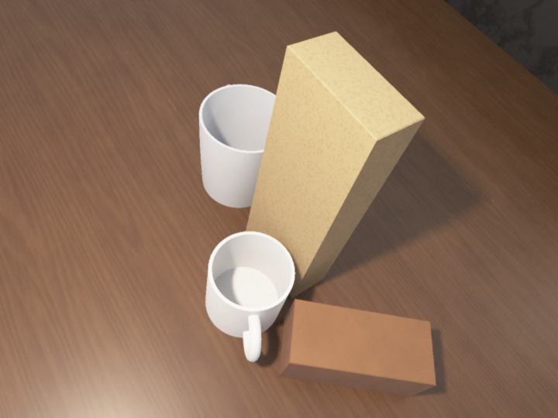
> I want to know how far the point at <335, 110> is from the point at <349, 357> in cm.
~21.7 cm
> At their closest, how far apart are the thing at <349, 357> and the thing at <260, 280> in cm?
~0.7 cm
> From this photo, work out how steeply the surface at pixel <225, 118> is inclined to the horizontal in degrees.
~87°
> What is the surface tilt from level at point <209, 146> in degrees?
~88°
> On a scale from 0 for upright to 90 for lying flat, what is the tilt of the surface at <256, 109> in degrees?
~3°
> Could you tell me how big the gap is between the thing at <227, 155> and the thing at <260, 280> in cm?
~6.8 cm
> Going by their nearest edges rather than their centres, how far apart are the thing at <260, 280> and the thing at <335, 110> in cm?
~0.7 cm
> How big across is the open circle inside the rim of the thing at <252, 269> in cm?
~7.0 cm
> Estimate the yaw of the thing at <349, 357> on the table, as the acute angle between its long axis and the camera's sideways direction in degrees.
~6°
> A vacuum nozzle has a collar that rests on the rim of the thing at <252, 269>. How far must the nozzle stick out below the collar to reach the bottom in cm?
~7.0 cm
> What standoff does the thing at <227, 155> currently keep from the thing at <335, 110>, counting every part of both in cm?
~2.0 cm
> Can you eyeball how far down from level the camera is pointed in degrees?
~56°
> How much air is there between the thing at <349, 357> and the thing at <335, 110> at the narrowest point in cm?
~2.2 cm
